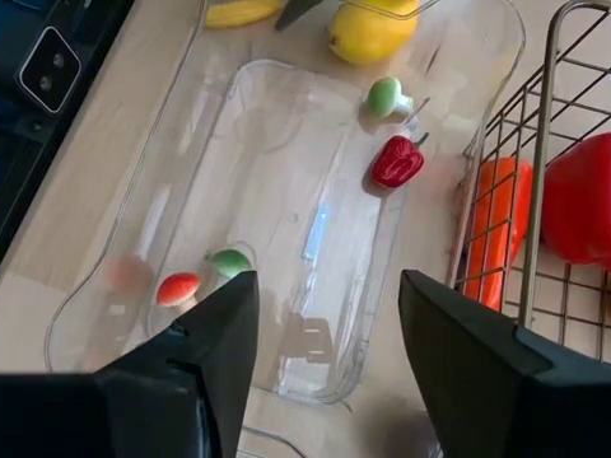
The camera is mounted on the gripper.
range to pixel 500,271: 268 millimeters
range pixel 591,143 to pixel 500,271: 111 millimeters
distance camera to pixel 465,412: 77 millimeters
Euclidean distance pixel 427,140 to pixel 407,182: 38 millimeters
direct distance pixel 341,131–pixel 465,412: 257 millimeters
